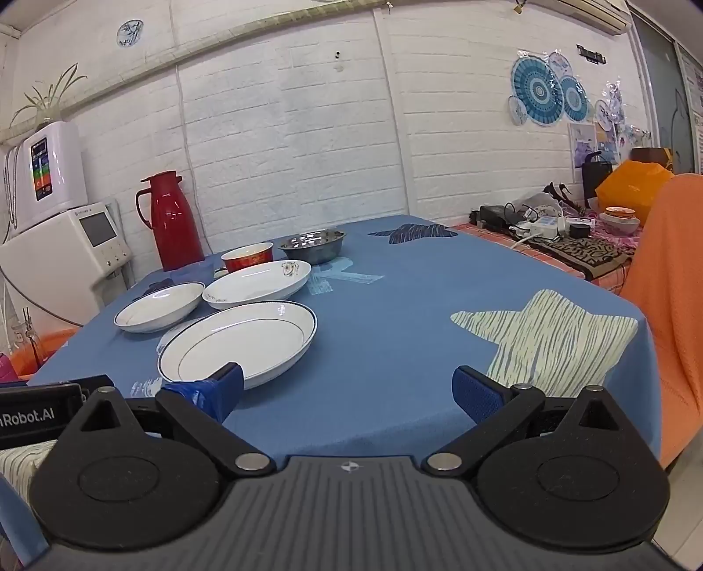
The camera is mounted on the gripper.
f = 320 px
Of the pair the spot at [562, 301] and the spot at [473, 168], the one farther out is the spot at [473, 168].
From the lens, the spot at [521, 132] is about 107.3 cm away.
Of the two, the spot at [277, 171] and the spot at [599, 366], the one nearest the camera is the spot at [599, 366].
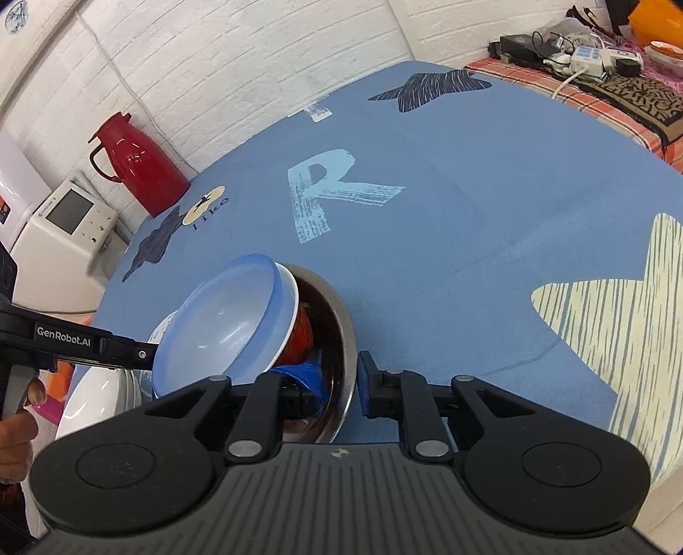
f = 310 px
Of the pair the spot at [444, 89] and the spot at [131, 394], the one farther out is the spot at [444, 89].
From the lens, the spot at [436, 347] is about 18.2 cm away.
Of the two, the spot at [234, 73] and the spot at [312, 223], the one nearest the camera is the spot at [312, 223].
